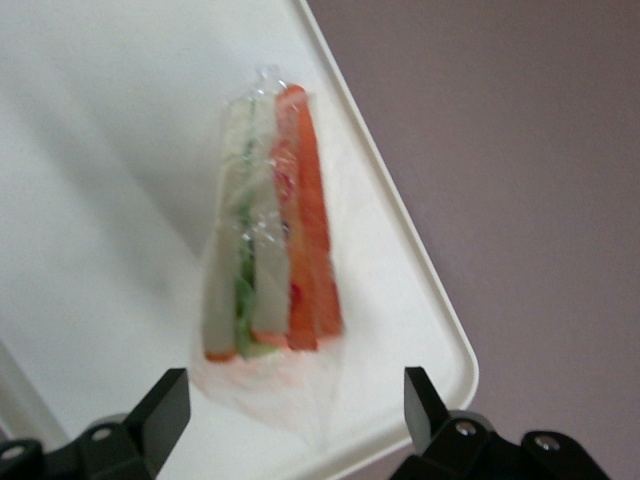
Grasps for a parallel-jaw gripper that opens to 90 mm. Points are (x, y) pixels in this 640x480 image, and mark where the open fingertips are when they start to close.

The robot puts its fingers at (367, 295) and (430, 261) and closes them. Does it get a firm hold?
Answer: No

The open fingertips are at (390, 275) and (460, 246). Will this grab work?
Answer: Yes

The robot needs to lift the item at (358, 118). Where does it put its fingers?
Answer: [[401, 258], [440, 241]]

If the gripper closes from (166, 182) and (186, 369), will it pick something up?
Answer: No

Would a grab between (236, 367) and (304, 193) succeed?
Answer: No

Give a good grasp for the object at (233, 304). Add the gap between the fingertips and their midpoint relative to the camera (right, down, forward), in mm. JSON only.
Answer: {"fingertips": [[173, 288], [365, 270]], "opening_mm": 78, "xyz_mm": [-22, 16, 158]}

